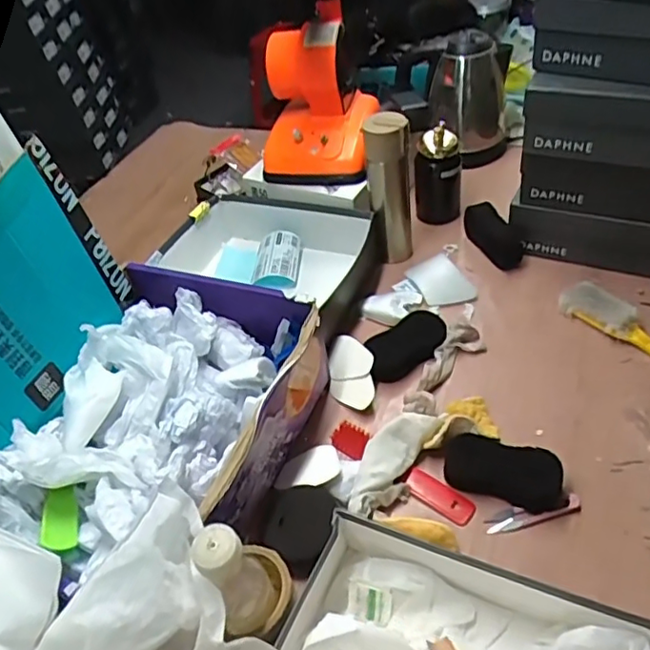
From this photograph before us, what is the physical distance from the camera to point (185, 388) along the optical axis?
69.9 centimetres

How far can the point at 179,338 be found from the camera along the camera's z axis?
737 millimetres

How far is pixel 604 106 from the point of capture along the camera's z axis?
0.719 m

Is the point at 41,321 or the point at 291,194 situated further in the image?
the point at 291,194

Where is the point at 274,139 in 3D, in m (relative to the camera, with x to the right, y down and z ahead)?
(-0.081, -0.299, 0.954)

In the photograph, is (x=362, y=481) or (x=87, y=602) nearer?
(x=87, y=602)

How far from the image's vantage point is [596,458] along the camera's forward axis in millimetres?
682

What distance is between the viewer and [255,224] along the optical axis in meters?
1.007

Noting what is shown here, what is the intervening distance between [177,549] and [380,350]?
0.385 m

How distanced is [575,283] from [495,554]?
42.5cm

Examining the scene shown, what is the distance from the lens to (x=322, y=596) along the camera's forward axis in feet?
1.991

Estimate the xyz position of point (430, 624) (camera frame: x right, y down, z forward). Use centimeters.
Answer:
(10.1, 28.6, 57.2)

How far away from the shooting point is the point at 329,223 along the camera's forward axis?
95.5 centimetres

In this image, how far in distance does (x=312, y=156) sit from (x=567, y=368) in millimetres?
492

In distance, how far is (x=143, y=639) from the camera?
467 millimetres

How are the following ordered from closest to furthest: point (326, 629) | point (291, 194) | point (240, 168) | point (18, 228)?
point (326, 629) < point (18, 228) < point (291, 194) < point (240, 168)

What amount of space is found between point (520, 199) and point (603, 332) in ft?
0.738

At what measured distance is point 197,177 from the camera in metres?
1.150

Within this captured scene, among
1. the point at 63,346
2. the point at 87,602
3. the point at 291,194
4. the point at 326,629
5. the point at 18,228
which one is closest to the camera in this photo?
the point at 87,602

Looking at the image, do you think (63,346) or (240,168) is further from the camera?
(240,168)

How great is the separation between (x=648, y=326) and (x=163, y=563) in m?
0.667

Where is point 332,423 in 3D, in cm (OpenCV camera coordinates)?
(0.9, 13.1, 79.4)

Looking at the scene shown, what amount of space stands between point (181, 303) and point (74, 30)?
5.974 feet
